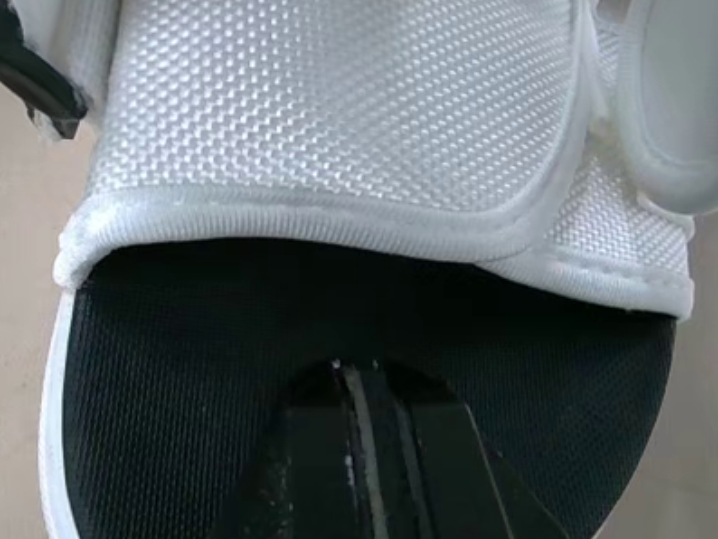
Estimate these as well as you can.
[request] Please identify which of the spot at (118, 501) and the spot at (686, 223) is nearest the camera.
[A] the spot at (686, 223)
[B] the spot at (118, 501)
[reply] B
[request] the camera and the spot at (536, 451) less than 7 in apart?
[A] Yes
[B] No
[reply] A
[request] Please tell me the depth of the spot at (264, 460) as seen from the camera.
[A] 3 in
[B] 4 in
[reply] A
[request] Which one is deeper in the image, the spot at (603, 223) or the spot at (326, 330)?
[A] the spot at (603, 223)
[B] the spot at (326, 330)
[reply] A
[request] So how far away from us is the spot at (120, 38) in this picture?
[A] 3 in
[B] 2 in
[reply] A
